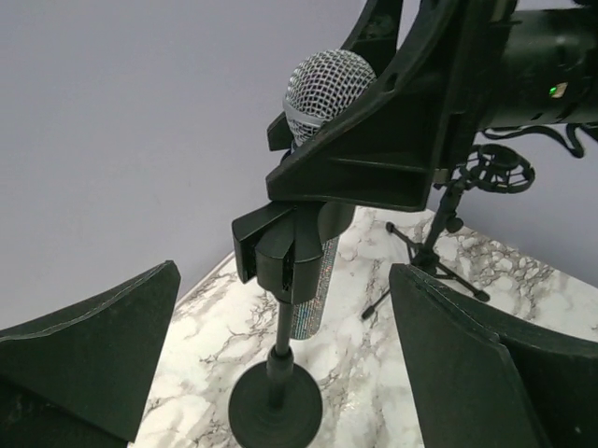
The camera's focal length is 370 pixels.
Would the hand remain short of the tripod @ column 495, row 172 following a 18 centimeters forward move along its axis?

yes

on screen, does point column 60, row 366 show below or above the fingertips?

below

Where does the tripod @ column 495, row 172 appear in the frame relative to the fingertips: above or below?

above

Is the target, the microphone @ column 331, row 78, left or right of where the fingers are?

right

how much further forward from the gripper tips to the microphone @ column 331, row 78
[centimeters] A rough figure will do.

8

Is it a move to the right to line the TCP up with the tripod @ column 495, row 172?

yes

